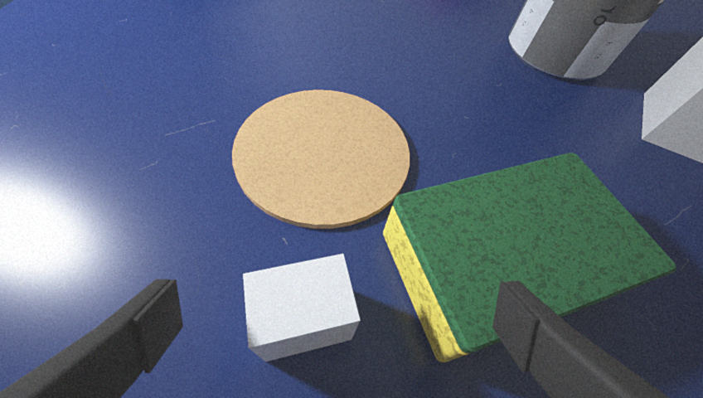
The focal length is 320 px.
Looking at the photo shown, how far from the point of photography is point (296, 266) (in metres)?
0.105

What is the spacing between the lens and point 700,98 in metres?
0.173

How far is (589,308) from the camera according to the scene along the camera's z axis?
0.139m

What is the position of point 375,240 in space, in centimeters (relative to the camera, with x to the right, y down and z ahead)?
(1.1, 1.9, 14.9)

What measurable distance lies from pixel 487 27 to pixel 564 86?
8.0cm

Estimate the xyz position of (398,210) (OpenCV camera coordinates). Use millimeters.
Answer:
(18, 4, 124)

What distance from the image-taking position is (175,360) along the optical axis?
0.382 feet

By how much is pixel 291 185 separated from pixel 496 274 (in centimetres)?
9.8

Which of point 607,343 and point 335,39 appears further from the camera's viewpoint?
point 335,39

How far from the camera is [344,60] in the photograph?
0.223 meters

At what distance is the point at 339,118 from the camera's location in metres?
0.185

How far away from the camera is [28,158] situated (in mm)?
158

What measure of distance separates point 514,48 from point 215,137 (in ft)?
0.720

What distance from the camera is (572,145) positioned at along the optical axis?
7.64 inches

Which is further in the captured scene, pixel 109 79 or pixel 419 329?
pixel 109 79

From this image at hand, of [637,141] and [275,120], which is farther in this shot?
[637,141]
